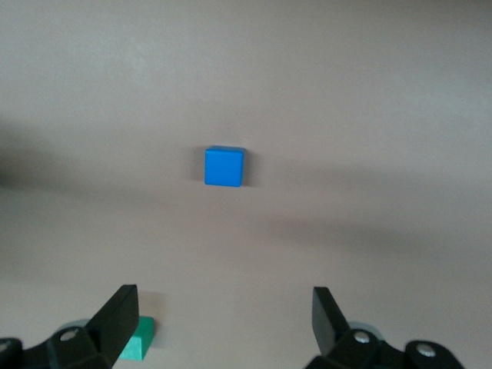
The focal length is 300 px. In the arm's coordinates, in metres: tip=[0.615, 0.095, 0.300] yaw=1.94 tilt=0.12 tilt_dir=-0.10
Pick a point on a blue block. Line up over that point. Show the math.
Blue block: pixel (224, 161)
Where the gripper would land: (249, 181)
Offset right in the image ≈ -0.031 m
Offset up in the image ≈ 0.037 m
Image right, in the arm's axes = (cos(yaw), sin(yaw)) = (cos(1.94), sin(1.94)) = (-0.361, 0.933)
Image up, in the arm's axes = (-sin(yaw), cos(yaw)) = (-0.933, -0.361)
Move = offset right × image right + offset up × image up = -0.031 × (-0.361, 0.933) + 0.037 × (-0.933, -0.361) = (-0.023, -0.042) m
New position = tip + move = (0.615, 0.095) + (-0.023, -0.042) = (0.592, 0.053) m
Length of the move = √((-0.023)² + (-0.042)²) = 0.048 m
Lined up before moving (within 0.02 m)? 0.048 ≥ 0.02, so no
